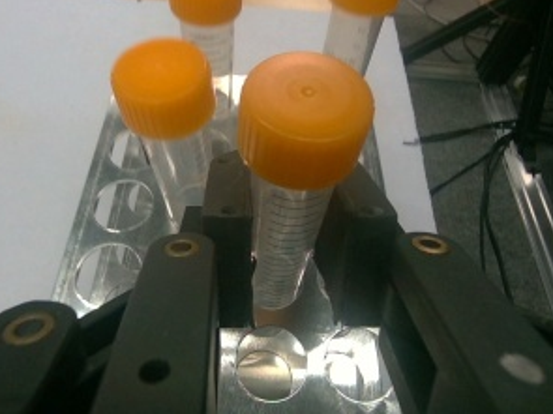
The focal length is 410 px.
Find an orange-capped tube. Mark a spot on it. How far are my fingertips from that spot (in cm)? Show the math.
Where the fingertips would meet: pixel (284, 213), depth ≈ 11.2 cm
Orange-capped tube: pixel (160, 79), depth ≈ 8.1 cm
Forward = object depth − fingertip depth = 8.1 − 11.2 = -3.1 cm
Right of the fingertips ≈ -2.7 cm
Down from the fingertips ≈ -2.8 cm
Total distance = √(forward² + right² + down²) = √((-3.1)² + (-2.7)² + (-2.8)²) = 5.0 cm
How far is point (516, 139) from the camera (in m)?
1.14
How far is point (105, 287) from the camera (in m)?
0.12
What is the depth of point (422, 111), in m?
1.24
